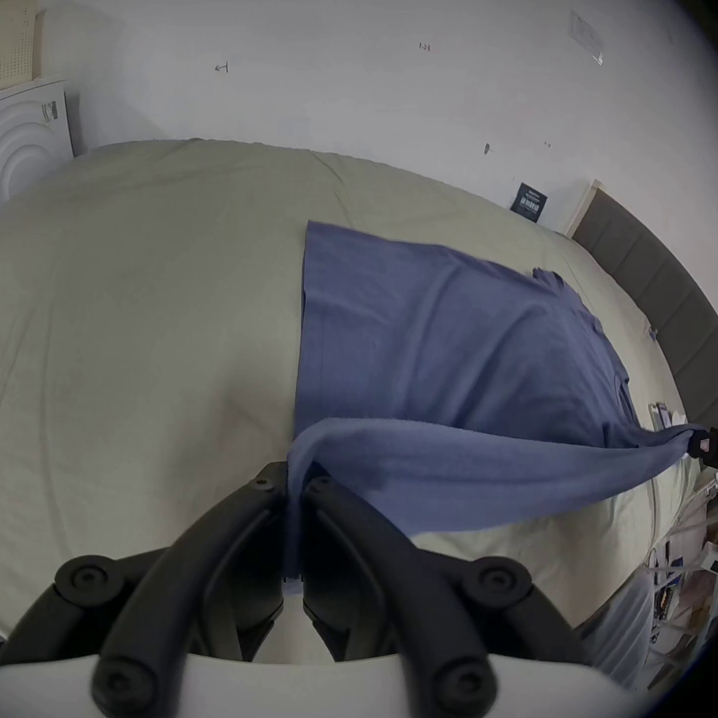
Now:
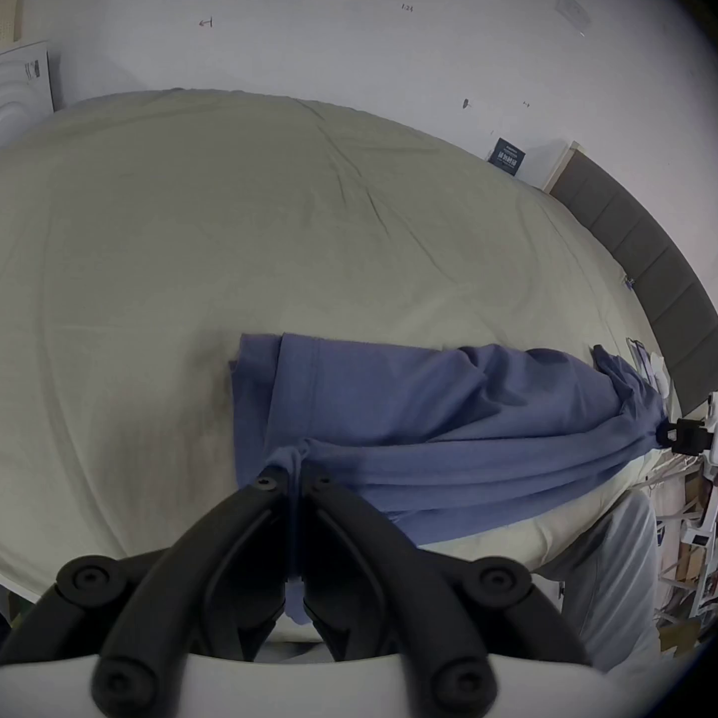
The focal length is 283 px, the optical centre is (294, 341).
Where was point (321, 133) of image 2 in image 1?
[337, 207]
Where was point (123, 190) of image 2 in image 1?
[120, 299]
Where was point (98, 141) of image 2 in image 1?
[103, 215]
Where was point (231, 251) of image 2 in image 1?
[229, 403]
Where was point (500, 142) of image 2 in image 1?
[522, 187]
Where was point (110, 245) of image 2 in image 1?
[107, 382]
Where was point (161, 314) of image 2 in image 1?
[159, 481]
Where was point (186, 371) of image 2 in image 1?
hidden
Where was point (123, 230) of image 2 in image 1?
[119, 361]
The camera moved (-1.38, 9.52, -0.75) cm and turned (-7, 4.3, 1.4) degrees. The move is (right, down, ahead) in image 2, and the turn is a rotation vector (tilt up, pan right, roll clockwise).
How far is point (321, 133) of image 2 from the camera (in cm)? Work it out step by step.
Match in image 1: (337, 207)
Lens distortion: too large to triangulate
Estimated depth ≈ 42.6 cm
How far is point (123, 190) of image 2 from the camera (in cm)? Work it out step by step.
Match in image 1: (120, 299)
Lens distortion: too large to triangulate
Estimated depth ≈ 24.4 cm
